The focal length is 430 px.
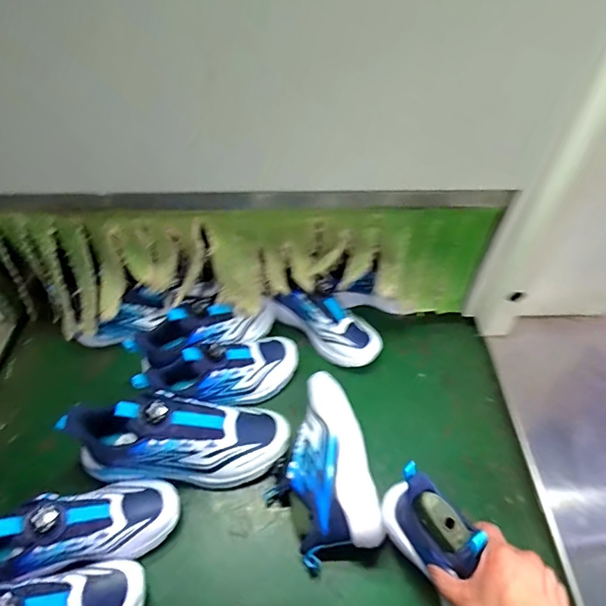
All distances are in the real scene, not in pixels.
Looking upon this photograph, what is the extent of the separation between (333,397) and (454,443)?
0.649 ft

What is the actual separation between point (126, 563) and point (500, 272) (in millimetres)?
636

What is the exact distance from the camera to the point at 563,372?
2.240 feet

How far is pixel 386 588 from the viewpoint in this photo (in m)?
0.510

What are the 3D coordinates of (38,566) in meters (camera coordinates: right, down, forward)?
(-0.286, 0.286, 0.466)

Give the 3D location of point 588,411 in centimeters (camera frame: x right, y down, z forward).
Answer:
(42.9, 16.4, 64.7)

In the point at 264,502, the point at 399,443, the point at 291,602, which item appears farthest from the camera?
the point at 399,443

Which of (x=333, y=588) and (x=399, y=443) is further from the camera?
(x=399, y=443)

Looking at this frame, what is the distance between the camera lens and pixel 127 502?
535 millimetres

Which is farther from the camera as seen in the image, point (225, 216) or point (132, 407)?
point (225, 216)

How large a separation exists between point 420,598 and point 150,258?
22.48 inches

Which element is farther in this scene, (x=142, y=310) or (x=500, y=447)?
(x=142, y=310)

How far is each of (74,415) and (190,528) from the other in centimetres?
20.7

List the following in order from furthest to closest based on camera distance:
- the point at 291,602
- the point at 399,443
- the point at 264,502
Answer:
the point at 399,443, the point at 264,502, the point at 291,602

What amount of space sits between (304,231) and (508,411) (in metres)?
0.409

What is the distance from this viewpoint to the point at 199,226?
601 millimetres

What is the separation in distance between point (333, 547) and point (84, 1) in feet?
1.926

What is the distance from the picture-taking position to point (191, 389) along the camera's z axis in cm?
60.4

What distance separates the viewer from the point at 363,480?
55.9cm

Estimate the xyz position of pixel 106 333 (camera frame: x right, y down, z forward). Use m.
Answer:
(-0.323, 0.051, 0.708)

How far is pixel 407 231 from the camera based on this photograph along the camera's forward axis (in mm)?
623

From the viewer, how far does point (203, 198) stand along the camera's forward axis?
1.962 ft

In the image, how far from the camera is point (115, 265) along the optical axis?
643 mm
